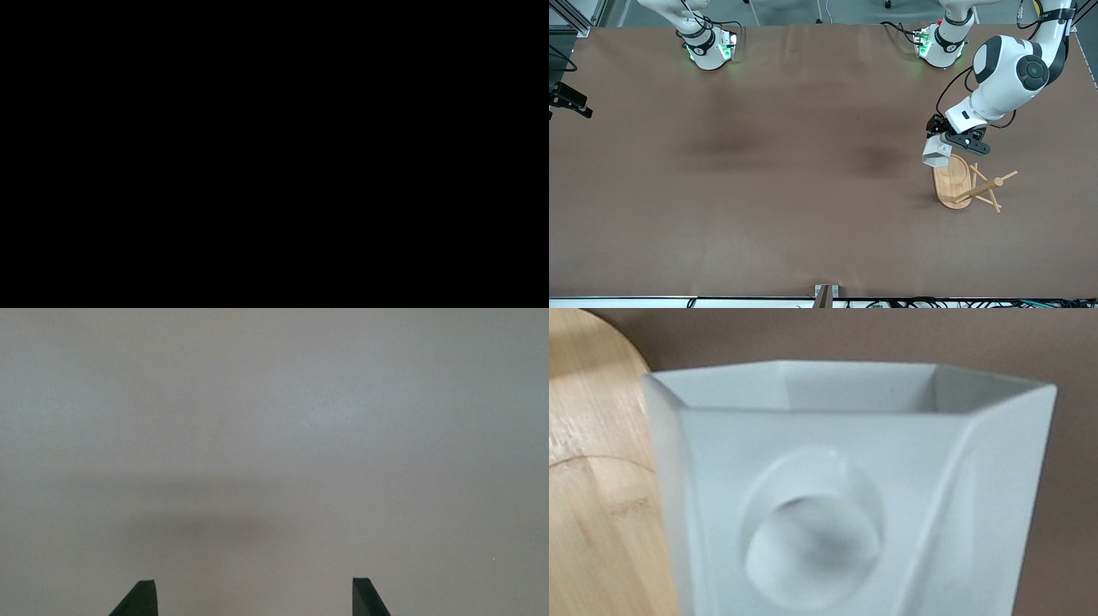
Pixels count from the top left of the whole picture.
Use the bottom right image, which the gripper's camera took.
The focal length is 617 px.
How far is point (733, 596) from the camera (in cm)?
10.1
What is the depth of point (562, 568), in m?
0.36
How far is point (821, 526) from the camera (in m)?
0.10
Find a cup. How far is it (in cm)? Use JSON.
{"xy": [849, 564], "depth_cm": 9.9}
